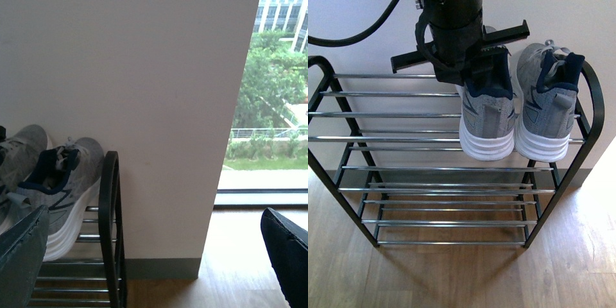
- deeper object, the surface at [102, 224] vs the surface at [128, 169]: the surface at [128, 169]
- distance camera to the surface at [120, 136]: 52.8 cm
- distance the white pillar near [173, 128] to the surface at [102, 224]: 24.6 cm
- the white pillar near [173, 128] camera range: 52.9 cm
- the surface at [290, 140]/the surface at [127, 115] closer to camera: the surface at [127, 115]
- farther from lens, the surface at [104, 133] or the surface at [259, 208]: the surface at [259, 208]
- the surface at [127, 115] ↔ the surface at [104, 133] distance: 6.2 cm
